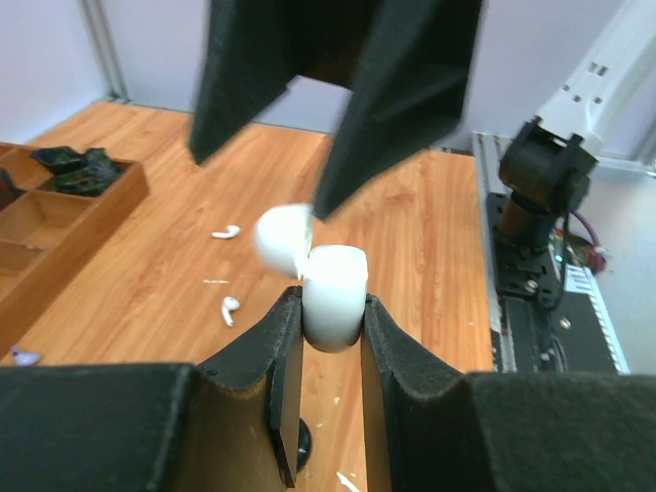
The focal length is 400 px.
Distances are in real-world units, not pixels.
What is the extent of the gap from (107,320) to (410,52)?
1.265 ft

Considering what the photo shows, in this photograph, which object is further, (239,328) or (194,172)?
(194,172)

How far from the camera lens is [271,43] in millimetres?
173

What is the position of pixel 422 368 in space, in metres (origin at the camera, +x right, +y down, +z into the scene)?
(0.017, 0.023, 0.078)

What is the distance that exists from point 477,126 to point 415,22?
2.244 feet

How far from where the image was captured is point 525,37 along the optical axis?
63.3cm

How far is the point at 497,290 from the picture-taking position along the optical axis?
44.8 centimetres

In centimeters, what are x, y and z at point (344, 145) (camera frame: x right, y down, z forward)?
(0.3, -3.5, 13.2)

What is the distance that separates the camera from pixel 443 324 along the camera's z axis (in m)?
0.411

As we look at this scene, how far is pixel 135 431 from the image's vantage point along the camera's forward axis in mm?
33

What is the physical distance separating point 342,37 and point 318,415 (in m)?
0.281

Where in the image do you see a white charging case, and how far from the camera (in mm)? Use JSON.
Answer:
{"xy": [335, 292], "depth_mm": 116}

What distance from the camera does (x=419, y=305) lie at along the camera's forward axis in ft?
1.402

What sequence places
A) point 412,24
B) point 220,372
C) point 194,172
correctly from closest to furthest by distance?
point 220,372 < point 412,24 < point 194,172

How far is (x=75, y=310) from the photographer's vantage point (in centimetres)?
39.7

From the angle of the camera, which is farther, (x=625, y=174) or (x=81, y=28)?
(x=81, y=28)

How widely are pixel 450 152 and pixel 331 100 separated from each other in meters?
0.243

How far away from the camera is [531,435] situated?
0.031 meters
